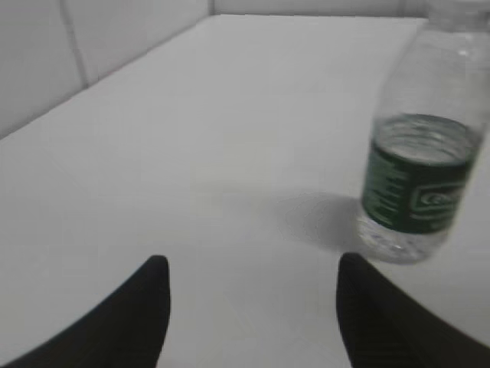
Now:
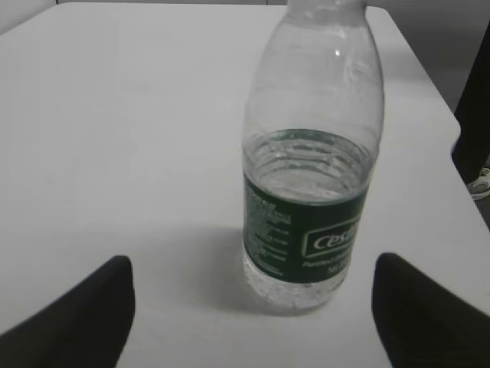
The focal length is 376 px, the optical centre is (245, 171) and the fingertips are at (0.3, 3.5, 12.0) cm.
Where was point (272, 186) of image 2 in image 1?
[395, 151]
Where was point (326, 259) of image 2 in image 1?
[430, 215]
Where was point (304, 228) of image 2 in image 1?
[417, 184]
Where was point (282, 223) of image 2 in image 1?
[399, 179]
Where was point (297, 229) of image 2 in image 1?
[410, 185]
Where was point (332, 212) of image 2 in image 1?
[443, 173]
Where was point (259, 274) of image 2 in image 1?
[370, 226]
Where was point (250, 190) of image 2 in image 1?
[375, 154]
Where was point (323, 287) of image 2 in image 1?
[424, 241]
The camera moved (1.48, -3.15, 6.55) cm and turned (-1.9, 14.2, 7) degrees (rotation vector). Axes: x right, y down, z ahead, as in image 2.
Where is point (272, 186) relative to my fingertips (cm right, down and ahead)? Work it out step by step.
In image 1: (395, 151)
Lens distortion: small
Corrected for the turn = (395, 151) rotated by (1.9, -14.2, -7) degrees = (291, 128)
Parallax in y = 128 - 186 = -58 px
Pixels from centre = 128 - 171 = -43 px
Depth = (focal length * move down - pixels from centre * move ahead) / parallax = (376 * (-3.15) - (-43) * 6.55) / (-58) = (-1184.4 - (-281.65)) / (-58) = -902.75 / (-58) = 15.6 cm
Right of the camera = (x - centre x) * depth / focal length = (272 - 245) * 15.6 / 376 = 1.1 cm
Down from the camera = (y - centre y) * depth / focal length = (186 - 171) * 15.6 / 376 = 0.6 cm
Offset = (right, down, depth) - fingertips = (1.1, 0.6, 15.6) - (0.3, 3.5, 12.0) = (0.8, -2.9, 3.6) cm
Would the fingertips close on that exact spot? no
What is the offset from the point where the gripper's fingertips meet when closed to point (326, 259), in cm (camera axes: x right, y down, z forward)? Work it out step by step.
In image 1: (430, 215)
Lens distortion: small
Corrected for the turn = (430, 215) rotated by (1.9, -14.2, -7) degrees = (328, 184)
Parallax in y = 184 - 259 = -75 px
Pixels from centre = 184 - 171 = 13 px
Depth = (focal length * move down - pixels from centre * move ahead) / parallax = (376 * (-3.15) - 13 * 6.55) / (-75) = (-1184.4 - 85.15) / (-75) = -1269.55 / (-75) = 16.9 cm
Right of the camera = (x - centre x) * depth / focal length = (326 - 245) * 16.9 / 376 = 3.6 cm
Down from the camera = (y - centre y) * depth / focal length = (259 - 171) * 16.9 / 376 = 4.0 cm
Offset = (right, down, depth) - fingertips = (3.6, 4.0, 16.9) - (0.3, 3.5, 12.0) = (3.3, 0.5, 4.9) cm
Would the fingertips close on that exact spot? no
